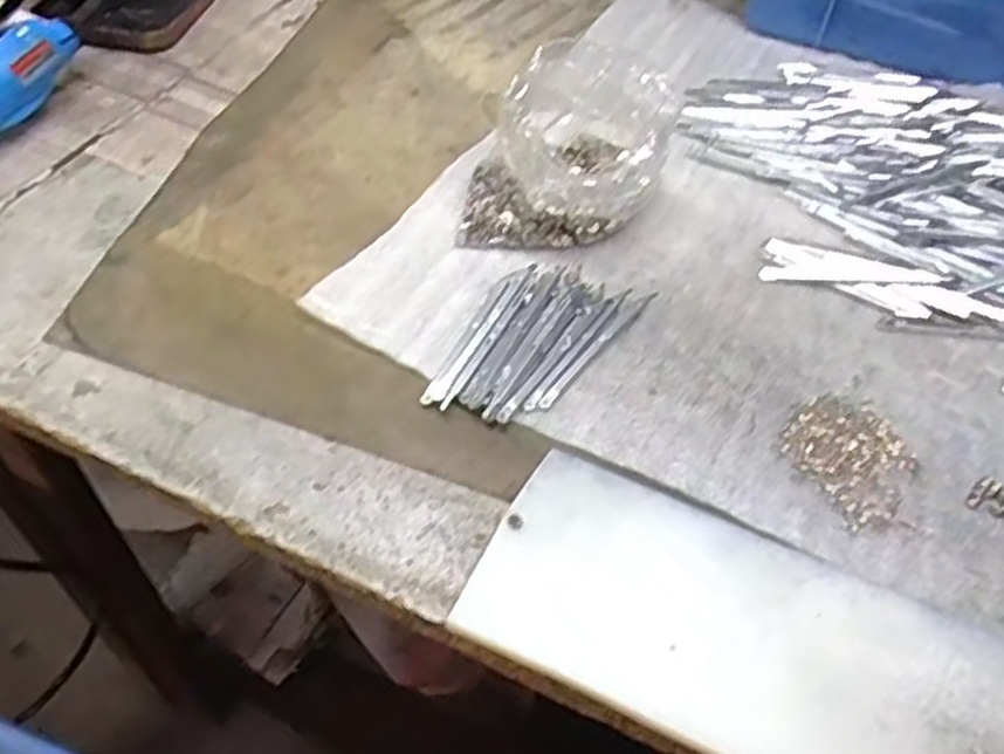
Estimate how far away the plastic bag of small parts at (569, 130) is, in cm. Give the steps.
Endpoints: (592, 41), (527, 248)
Actual span ≈ 11.9 cm
Span in the image = sqrt((592 - 527)^2 + (248 - 41)^2) = 217 px
Focal length ≈ 880 px
Depth = focal length * actual span / span in the image = 880 * 11.9 / 217 = 48.3 cm
